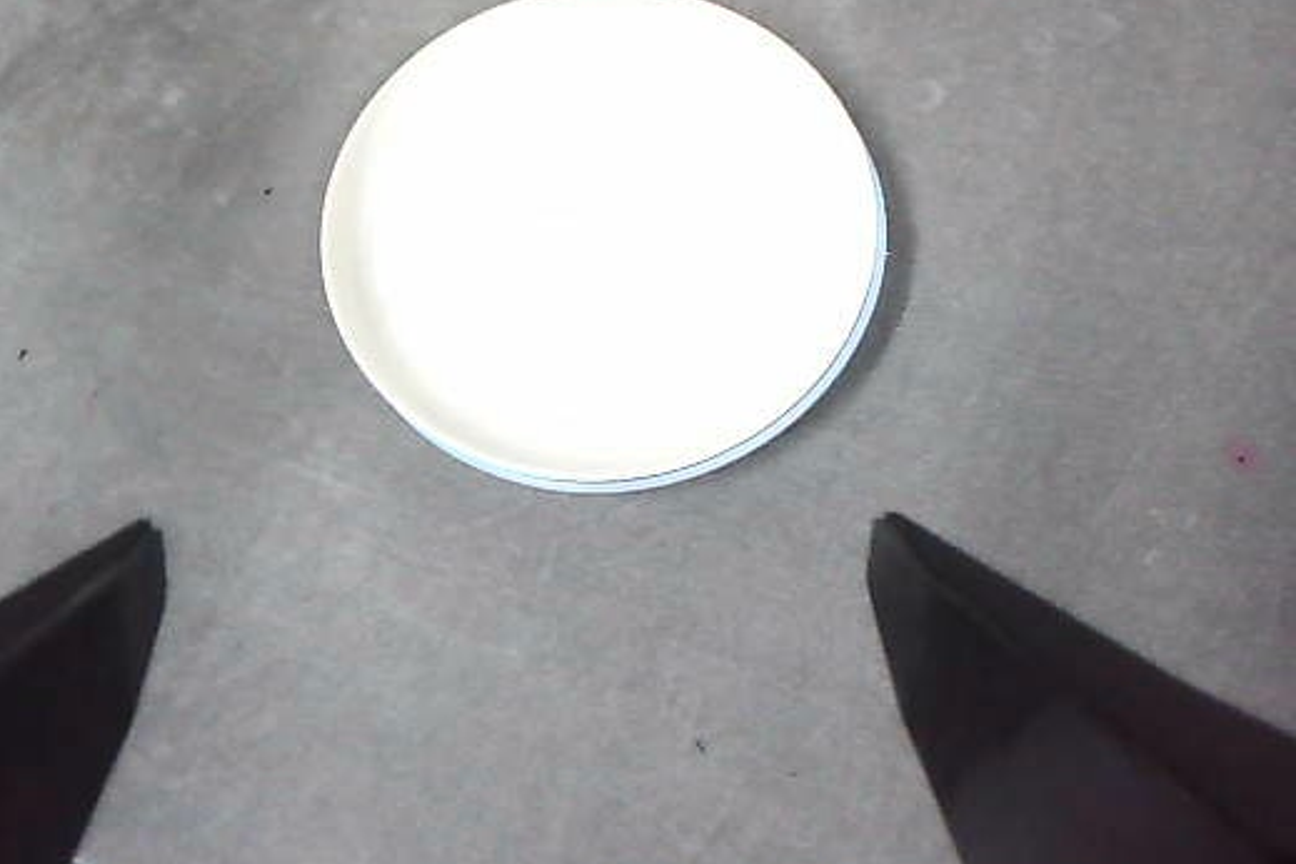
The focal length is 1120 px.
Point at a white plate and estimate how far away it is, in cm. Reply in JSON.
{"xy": [598, 225], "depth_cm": 44.0}
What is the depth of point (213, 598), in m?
0.406
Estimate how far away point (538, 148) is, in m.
0.458
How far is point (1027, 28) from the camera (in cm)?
44.8
